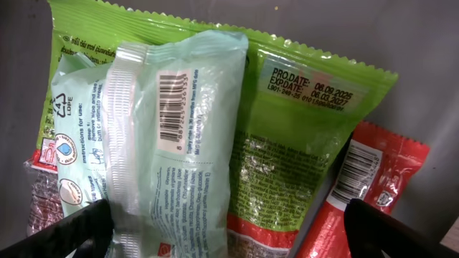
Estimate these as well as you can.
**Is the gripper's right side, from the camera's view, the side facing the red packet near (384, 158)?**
yes

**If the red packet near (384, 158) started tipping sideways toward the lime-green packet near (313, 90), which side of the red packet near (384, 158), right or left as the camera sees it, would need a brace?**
left

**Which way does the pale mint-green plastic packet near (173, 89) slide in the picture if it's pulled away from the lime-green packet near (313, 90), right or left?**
left

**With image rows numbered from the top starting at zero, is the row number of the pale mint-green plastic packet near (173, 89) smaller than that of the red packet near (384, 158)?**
yes

